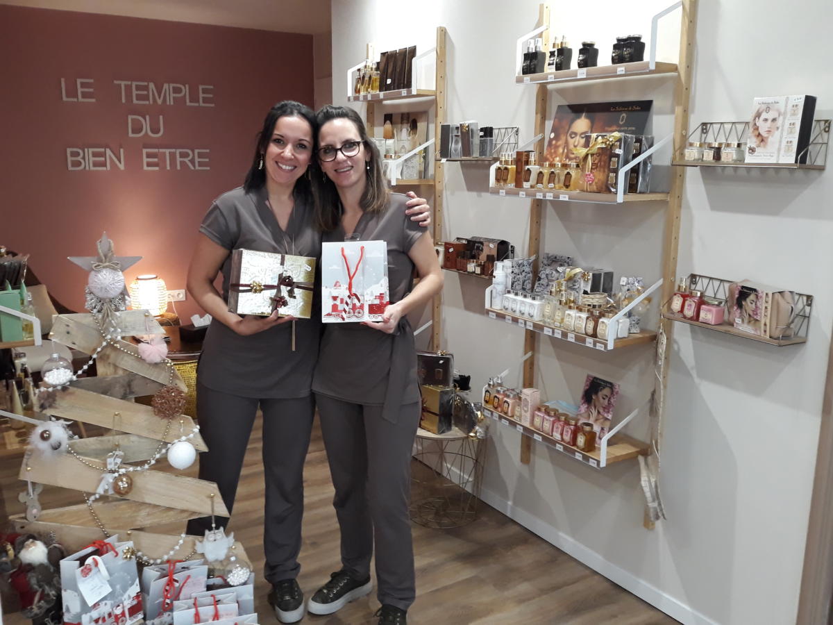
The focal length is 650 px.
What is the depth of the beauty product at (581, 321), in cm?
231.8
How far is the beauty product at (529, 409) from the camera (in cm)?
238.3
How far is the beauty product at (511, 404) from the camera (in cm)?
247.1
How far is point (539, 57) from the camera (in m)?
2.199
